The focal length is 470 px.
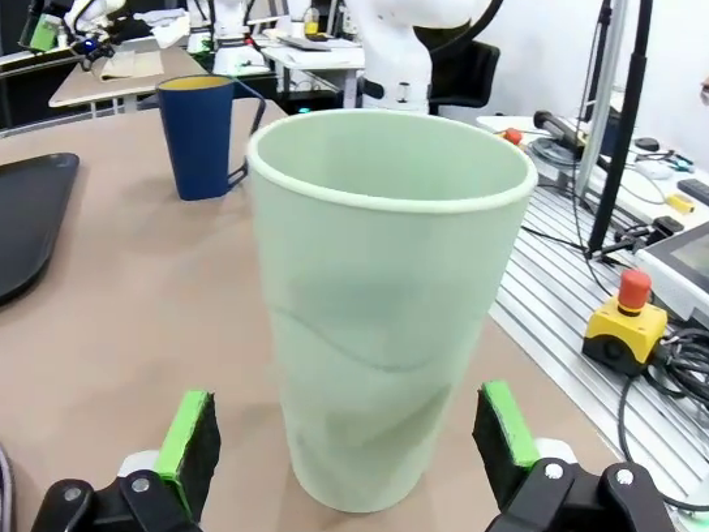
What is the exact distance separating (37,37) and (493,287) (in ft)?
1.689

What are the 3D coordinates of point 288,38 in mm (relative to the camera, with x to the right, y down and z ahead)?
(-361, -1264, 2399)

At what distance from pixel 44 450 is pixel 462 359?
0.727 feet

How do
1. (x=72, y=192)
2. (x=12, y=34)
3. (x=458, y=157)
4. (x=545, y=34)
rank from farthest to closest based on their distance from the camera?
(x=12, y=34) → (x=545, y=34) → (x=72, y=192) → (x=458, y=157)

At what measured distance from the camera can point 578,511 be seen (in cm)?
8.8

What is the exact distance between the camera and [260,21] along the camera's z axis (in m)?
2.488

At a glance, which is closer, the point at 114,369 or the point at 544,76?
the point at 114,369

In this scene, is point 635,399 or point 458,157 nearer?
point 458,157

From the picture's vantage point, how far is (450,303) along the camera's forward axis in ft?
0.403

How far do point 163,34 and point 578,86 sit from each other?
111.54 inches

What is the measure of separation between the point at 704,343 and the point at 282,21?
2851mm

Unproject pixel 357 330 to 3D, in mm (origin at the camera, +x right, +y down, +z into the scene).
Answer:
(1, 17, 126)

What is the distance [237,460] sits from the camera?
219 mm

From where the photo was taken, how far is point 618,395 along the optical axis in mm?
446

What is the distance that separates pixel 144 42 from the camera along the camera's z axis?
3045mm

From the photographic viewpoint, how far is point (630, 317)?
1.512 feet

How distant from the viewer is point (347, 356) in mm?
133

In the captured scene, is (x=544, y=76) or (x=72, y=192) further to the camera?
(x=544, y=76)

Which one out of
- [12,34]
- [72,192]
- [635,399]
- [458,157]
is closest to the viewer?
[458,157]

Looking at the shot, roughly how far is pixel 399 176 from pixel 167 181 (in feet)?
1.311

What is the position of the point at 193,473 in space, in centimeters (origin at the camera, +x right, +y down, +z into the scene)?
(-4.0, 5.2, 10.6)

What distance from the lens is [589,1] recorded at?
2176 millimetres

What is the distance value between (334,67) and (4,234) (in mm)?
1806
